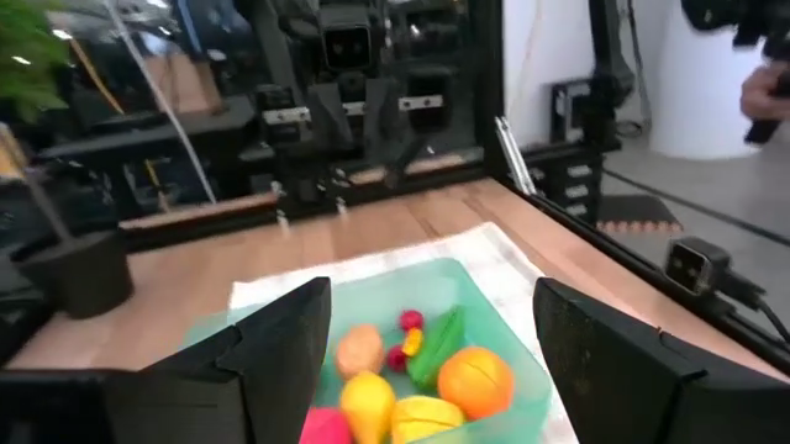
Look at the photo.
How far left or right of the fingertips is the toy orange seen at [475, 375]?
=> 4.5 cm right
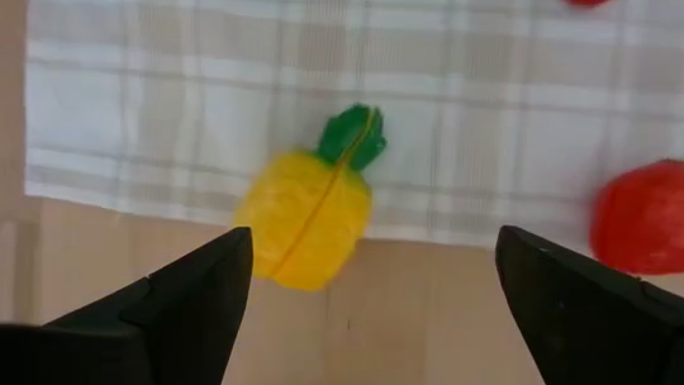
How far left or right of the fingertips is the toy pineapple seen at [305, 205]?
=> 1.8 cm left
